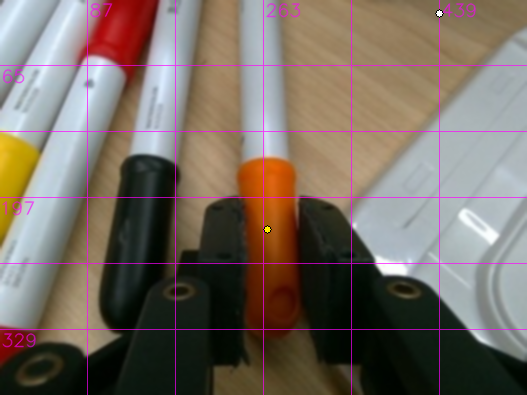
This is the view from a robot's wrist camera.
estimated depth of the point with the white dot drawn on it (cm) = 16.2
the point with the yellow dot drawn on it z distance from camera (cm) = 8.9
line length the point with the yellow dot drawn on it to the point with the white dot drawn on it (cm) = 13.2
